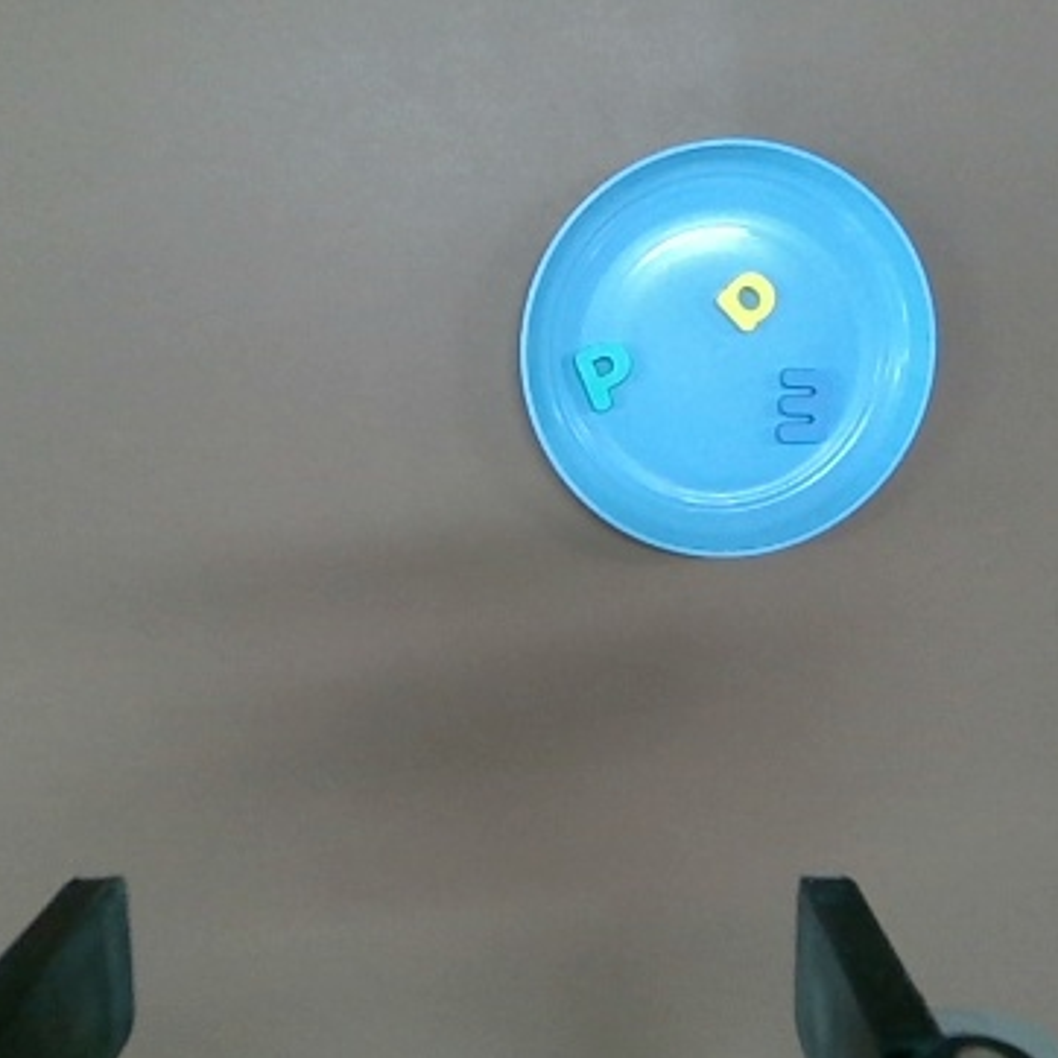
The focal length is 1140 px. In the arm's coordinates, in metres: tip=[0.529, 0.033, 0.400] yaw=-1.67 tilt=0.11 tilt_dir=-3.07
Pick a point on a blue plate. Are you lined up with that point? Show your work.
Blue plate: pixel (726, 317)
Going straight down, the gripper lands at: (501, 440)
Error right in the picture: about 0.111 m
Error up in the picture: about 0.058 m
Picture right, in the arm's axes = (cos(yaw), sin(yaw)) = (cos(-1.67), sin(-1.67)) = (-0.099, -0.995)
Picture up, in the arm's axes = (-sin(yaw), cos(yaw)) = (0.995, -0.099)
Move = error right * picture right + error up * picture up = 0.111 * (-0.099, -0.995) + 0.058 * (0.995, -0.099) = (0.047, -0.116) m
Goal = tip + move = (0.529, 0.033) + (0.047, -0.116) = (0.576, -0.083) m
Distance to move = sqrt(0.047^2 + (-0.116)^2) = 0.125 m
Lined up (within 0.02 m)? 0.125 >= 0.02, so no
